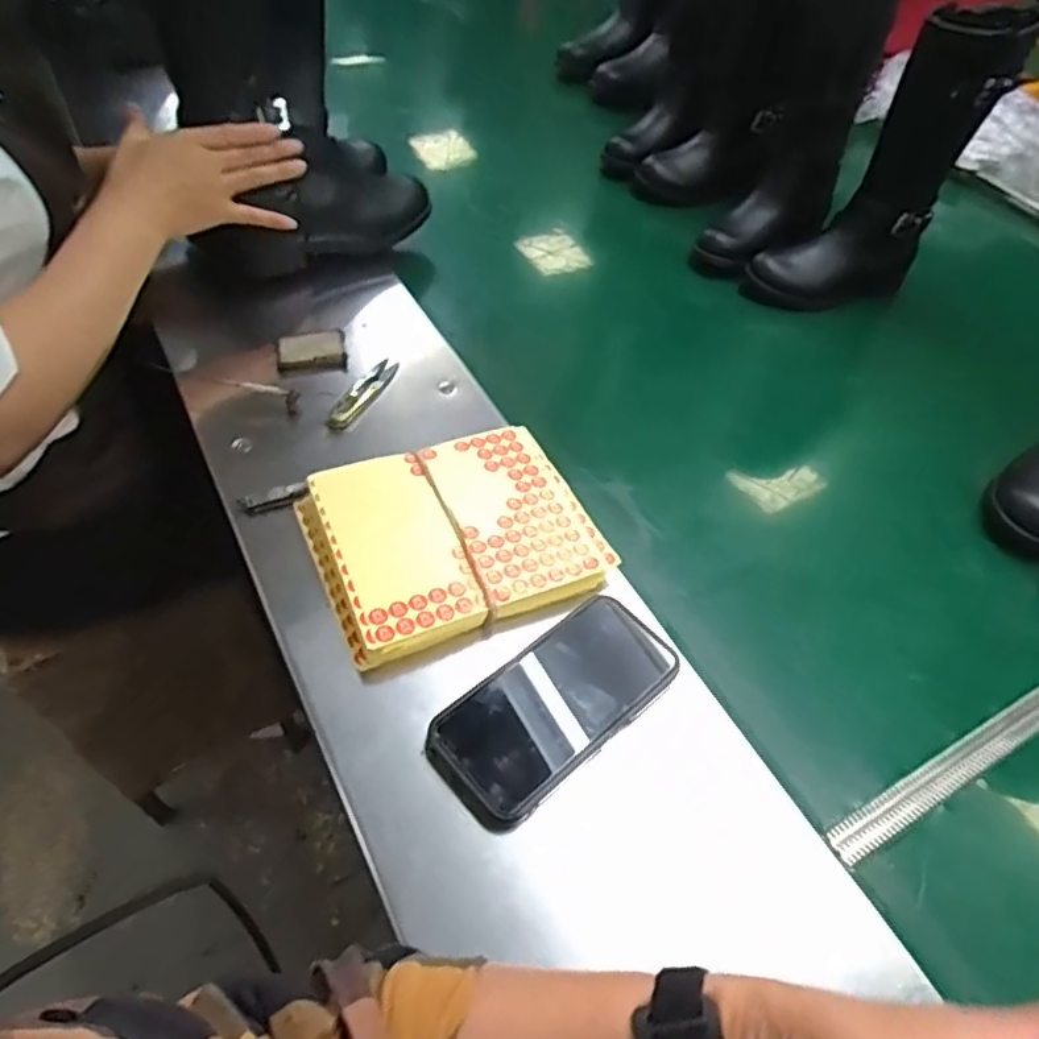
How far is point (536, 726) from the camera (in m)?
0.465
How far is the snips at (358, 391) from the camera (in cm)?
65.5
